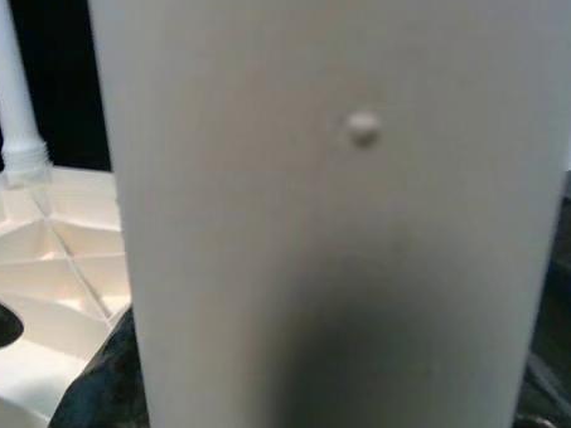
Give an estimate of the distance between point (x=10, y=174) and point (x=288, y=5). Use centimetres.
Around 55.0 cm.
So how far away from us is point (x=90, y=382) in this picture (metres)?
Around 0.061 m.
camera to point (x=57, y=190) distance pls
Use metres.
Around 0.508 m.
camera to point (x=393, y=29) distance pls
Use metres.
Around 0.042 m.
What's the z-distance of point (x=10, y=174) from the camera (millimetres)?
Around 509 mm.
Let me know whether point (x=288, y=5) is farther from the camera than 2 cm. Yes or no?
Yes.
